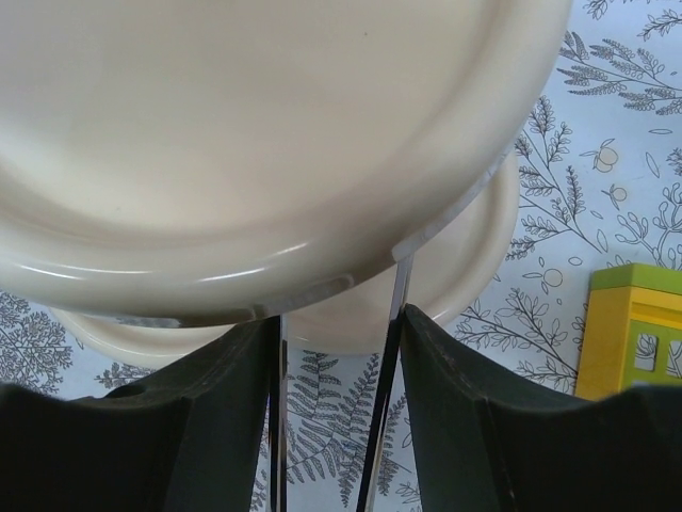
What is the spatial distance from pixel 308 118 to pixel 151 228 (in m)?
0.033

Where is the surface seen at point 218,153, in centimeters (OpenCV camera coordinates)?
(-2.2, -1.9, 7.5)

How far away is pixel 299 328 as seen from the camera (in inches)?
7.82

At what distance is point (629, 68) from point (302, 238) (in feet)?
0.797

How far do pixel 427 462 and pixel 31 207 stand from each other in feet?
0.326

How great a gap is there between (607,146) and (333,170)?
0.671 feet

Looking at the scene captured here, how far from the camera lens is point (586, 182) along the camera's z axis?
21.1 centimetres

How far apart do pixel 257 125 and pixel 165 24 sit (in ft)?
0.107

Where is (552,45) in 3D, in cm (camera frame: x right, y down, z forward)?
(3.5, -3.5, 6.8)

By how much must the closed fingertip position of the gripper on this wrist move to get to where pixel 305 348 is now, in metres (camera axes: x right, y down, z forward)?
(-0.016, 0.023, 0.054)

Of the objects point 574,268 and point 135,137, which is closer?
point 135,137

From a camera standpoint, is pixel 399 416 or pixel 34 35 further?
pixel 399 416

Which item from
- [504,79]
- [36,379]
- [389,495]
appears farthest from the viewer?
[36,379]

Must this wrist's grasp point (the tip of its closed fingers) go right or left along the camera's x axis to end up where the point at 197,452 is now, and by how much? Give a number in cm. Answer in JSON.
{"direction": "left", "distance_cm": 2.3}

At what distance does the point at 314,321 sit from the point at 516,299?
3.90 inches

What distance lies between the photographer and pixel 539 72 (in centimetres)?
6.7

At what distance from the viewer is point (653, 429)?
1.30 inches

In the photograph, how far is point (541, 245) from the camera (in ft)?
0.681

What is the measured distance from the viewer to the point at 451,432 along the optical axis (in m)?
0.080

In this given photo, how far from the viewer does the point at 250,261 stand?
0.061 m

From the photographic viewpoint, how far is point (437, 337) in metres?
0.109

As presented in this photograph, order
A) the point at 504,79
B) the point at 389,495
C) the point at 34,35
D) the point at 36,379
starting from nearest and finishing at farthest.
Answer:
1. the point at 504,79
2. the point at 34,35
3. the point at 389,495
4. the point at 36,379

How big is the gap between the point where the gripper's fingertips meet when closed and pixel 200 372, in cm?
6.9

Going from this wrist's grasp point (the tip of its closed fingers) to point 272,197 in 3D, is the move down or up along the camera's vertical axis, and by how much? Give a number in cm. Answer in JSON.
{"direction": "up", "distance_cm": 2.9}

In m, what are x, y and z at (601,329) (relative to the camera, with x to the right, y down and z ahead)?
(0.115, 0.030, 0.183)

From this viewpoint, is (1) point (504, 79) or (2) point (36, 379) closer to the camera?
(1) point (504, 79)

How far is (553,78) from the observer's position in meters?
0.221
